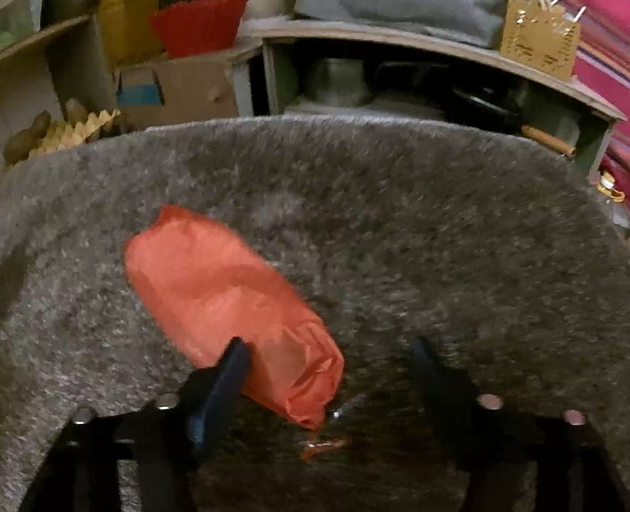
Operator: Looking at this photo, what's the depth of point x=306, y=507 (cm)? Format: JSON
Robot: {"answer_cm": 8.4}
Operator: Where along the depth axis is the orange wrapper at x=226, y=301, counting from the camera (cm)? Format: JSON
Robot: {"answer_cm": 13.1}
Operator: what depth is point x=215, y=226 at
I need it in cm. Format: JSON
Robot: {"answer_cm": 17.3}
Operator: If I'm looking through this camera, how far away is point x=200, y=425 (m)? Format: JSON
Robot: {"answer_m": 0.067}
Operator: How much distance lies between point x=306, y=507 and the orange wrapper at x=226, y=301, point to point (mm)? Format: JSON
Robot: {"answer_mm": 91}
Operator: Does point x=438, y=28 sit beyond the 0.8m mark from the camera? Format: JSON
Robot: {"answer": false}
